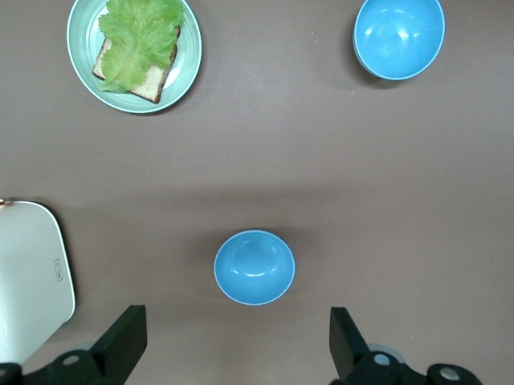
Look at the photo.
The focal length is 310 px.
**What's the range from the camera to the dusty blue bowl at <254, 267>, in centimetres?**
56.1 cm

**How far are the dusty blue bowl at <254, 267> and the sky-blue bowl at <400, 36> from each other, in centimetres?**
45.4 cm

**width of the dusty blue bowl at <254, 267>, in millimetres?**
135 mm

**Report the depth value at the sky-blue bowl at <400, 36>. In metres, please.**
0.490 m

